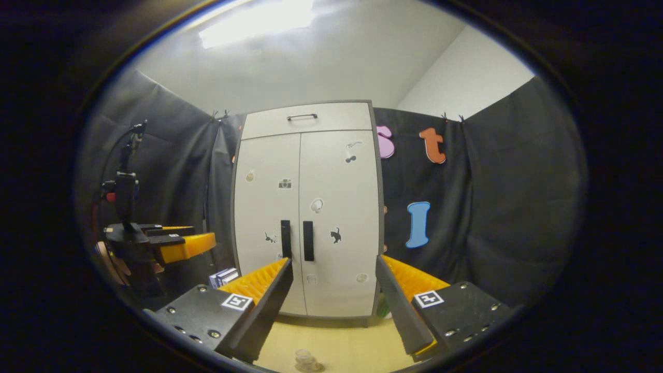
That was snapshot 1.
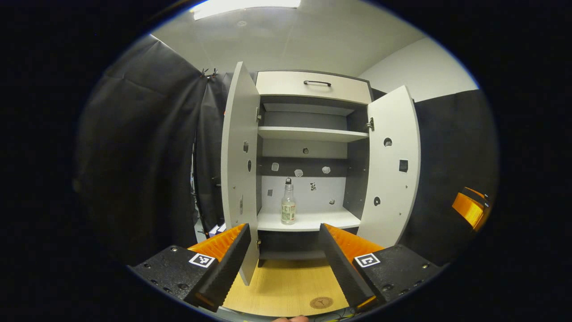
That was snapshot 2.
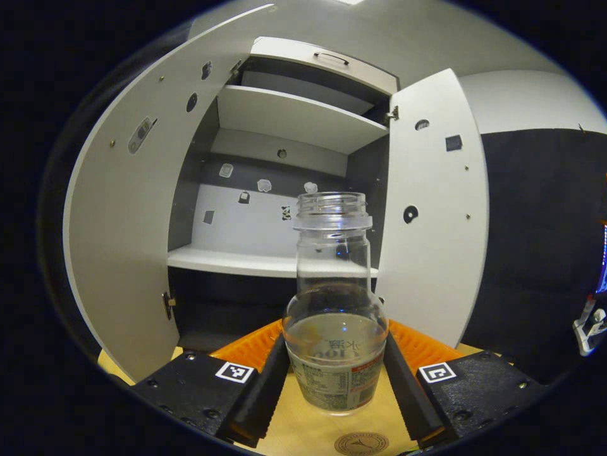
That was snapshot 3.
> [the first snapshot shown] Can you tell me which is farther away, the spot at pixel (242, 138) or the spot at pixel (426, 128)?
The spot at pixel (426, 128)
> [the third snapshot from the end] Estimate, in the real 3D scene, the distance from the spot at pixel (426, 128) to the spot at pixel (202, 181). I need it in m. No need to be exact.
1.48 meters
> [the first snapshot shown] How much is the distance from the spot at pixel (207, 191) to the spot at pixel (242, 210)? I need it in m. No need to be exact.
0.49 meters
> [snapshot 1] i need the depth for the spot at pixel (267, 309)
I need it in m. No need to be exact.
0.07 meters
